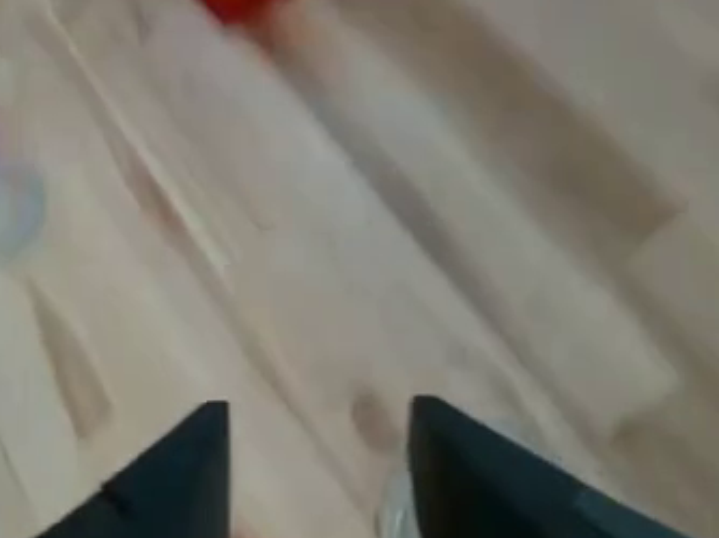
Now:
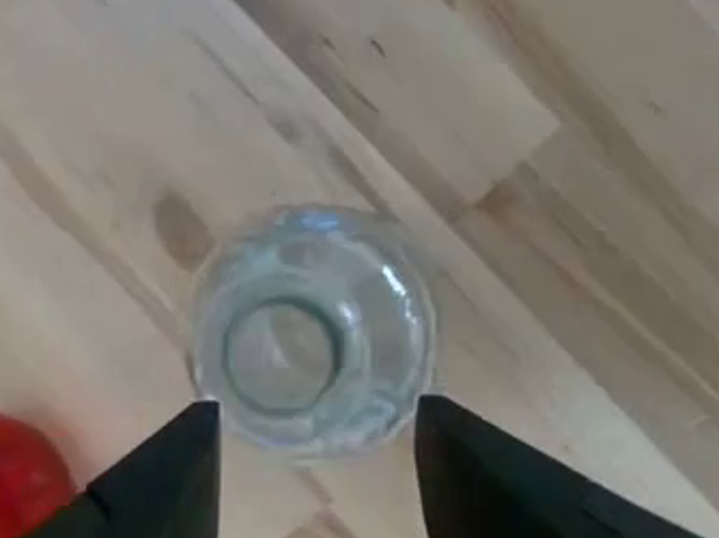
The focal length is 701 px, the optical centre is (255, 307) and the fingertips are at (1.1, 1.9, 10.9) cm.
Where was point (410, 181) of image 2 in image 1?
[556, 406]
